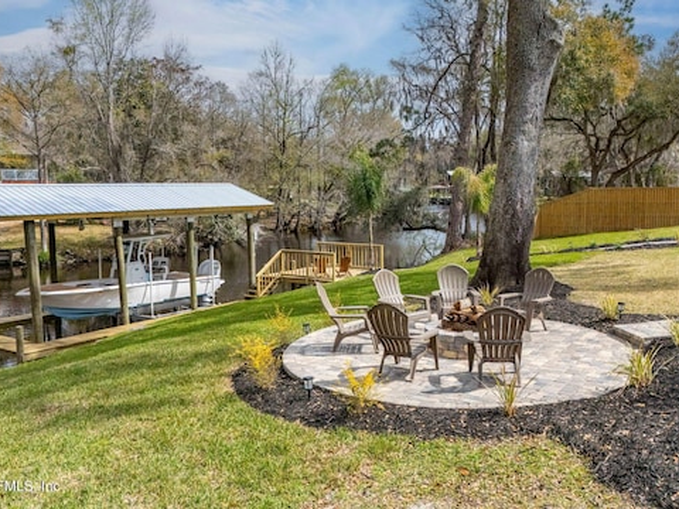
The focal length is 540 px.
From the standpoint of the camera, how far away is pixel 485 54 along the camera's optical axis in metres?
24.0

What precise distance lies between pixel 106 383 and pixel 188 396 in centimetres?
155

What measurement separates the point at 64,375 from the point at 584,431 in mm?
6631

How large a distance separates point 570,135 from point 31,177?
3793 cm

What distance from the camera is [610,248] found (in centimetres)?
1560

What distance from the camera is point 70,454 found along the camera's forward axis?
187 inches

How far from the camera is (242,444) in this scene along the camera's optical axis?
4.55 m

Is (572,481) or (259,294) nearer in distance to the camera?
(572,481)

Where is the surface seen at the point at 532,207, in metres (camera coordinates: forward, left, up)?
(9.66, -3.51, 0.86)

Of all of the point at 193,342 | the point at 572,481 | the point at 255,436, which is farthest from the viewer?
the point at 193,342

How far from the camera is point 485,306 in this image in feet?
27.3

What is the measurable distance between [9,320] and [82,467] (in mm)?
11445

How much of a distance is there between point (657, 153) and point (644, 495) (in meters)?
28.7

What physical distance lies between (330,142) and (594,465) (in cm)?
3365

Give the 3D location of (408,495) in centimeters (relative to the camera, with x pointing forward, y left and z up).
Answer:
(365, -47, -163)

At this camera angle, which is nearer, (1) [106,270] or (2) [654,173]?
(1) [106,270]

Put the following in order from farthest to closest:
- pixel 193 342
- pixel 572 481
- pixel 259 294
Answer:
pixel 259 294, pixel 193 342, pixel 572 481

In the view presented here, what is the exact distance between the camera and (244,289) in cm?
2258

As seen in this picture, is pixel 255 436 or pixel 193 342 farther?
pixel 193 342

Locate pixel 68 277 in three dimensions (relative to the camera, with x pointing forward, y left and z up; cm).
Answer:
(2626, 1249, -108)

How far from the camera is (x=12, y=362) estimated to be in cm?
1345

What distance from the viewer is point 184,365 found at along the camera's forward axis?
23.5 feet

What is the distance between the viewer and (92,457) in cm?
463
